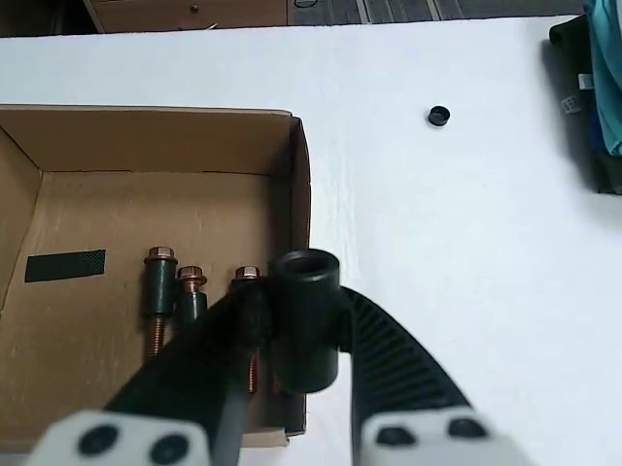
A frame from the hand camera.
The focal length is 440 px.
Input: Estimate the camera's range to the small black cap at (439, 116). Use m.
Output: ~0.341 metres
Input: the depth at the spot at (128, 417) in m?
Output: ~0.079 metres
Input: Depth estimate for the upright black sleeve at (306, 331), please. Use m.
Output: ~0.126 metres
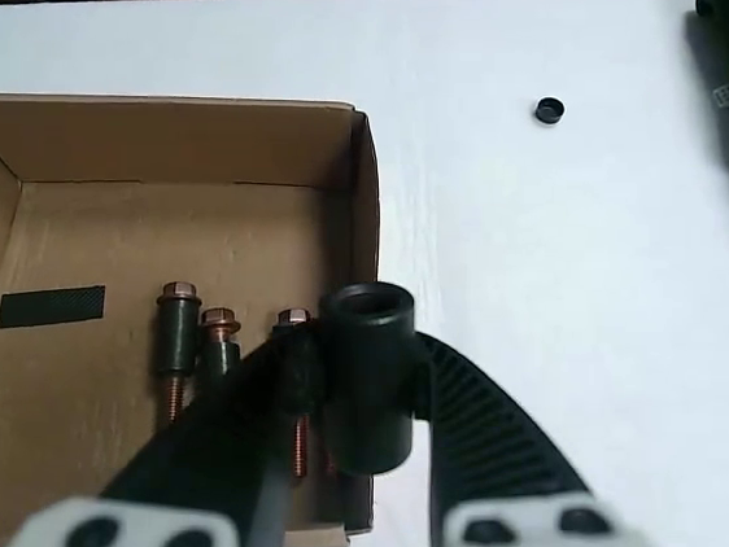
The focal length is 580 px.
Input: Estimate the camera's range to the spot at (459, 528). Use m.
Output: ~0.077 metres
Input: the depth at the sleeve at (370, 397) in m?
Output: ~0.127 metres
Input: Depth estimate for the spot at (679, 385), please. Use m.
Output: ~0.274 metres
